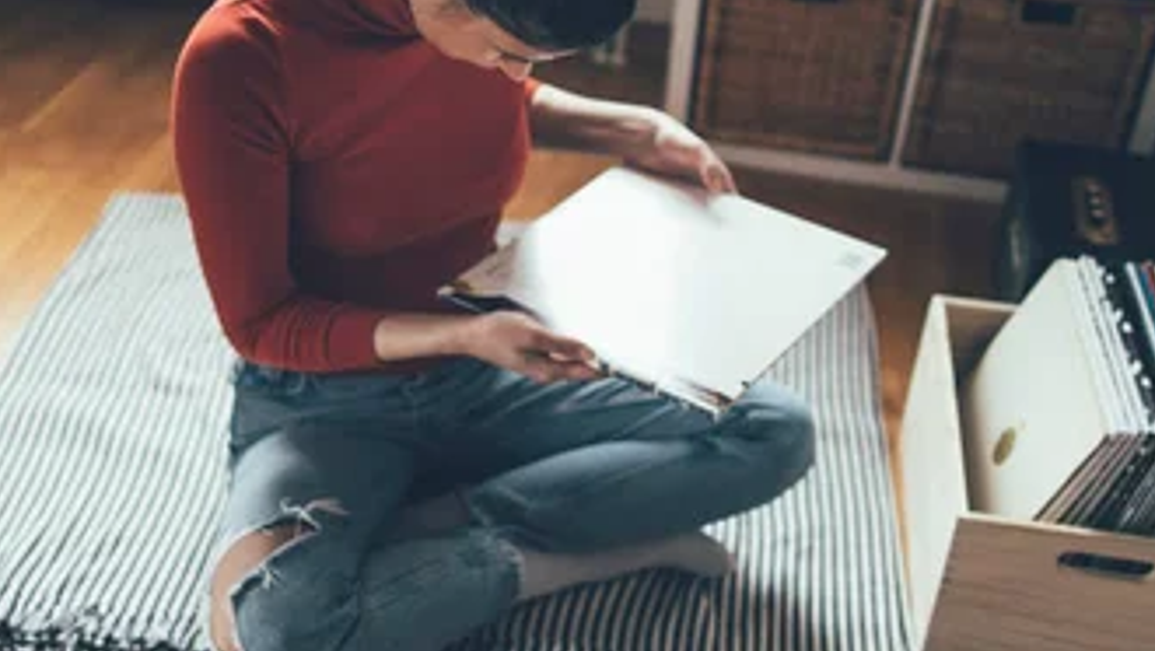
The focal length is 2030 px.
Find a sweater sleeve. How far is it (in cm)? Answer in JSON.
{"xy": [253, 204], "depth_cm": 182.6}
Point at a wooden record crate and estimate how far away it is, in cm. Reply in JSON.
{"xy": [1055, 565], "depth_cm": 200.1}
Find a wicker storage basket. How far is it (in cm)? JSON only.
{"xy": [1027, 71], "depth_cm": 278.7}
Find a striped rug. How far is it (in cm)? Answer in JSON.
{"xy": [145, 523], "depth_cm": 226.2}
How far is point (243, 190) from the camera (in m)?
1.82
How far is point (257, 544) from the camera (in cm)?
193.4
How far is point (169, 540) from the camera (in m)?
2.24
